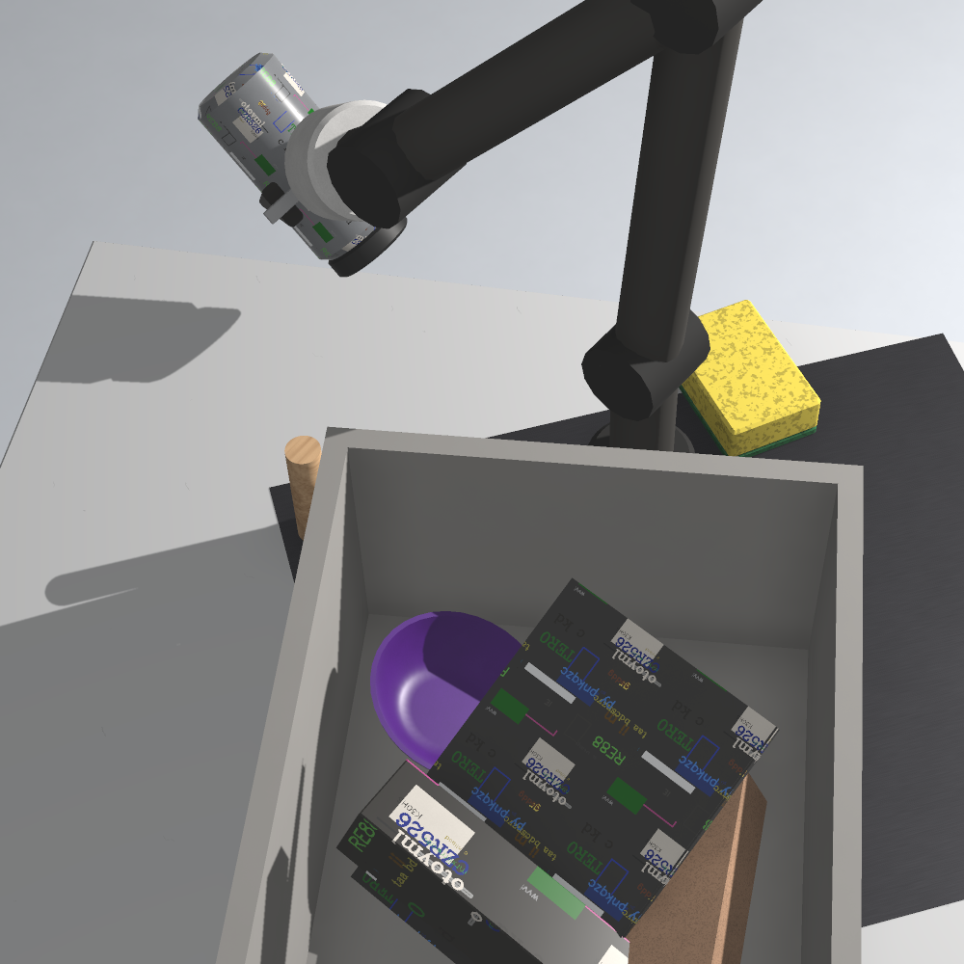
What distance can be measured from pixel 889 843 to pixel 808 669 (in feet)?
0.395

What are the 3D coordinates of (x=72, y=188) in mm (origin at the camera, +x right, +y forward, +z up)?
(-495, 2490, 355)

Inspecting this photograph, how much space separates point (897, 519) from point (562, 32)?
446 millimetres

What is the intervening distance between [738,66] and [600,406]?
1313 millimetres

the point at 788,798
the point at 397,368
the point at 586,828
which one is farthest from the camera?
the point at 397,368

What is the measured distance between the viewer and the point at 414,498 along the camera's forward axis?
118.5cm

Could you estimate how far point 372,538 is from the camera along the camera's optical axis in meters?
1.221

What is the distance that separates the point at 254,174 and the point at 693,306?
1.073m

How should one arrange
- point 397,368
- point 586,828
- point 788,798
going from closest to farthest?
point 586,828 → point 788,798 → point 397,368

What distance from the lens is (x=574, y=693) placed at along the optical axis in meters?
1.047

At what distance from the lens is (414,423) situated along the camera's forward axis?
1.383 metres

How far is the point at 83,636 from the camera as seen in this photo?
1286mm

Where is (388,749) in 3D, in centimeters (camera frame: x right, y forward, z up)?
(-5.5, 122.7, -15.9)

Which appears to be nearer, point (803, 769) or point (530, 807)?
point (530, 807)

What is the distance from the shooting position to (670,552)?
1198 mm

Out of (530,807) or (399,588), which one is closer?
(530,807)

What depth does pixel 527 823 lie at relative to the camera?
103.7 centimetres

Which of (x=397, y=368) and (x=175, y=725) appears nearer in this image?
(x=175, y=725)

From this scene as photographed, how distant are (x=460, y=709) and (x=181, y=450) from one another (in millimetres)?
319

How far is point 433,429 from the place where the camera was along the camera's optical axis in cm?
138.0

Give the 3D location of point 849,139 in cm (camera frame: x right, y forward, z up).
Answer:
(44.7, 250.4, 41.7)

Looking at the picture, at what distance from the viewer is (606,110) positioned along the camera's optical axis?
2547mm

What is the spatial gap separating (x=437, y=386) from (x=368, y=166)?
0.321 meters
